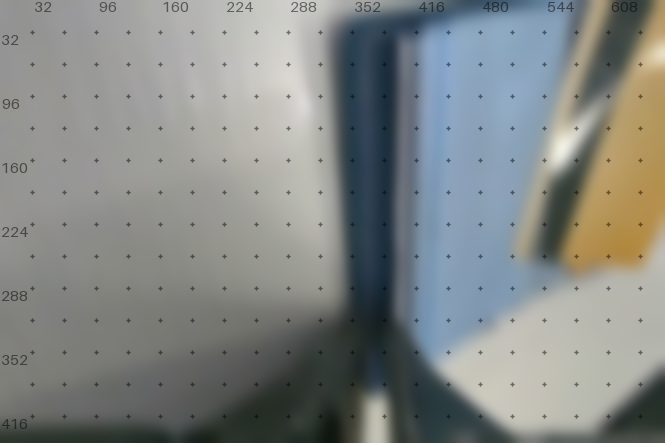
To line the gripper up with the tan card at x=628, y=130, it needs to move 0.076m to the right.
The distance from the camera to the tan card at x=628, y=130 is 0.169m.
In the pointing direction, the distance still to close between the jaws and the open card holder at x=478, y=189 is 0.030m.
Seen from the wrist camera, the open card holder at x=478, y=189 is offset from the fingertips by 0.028m to the right.
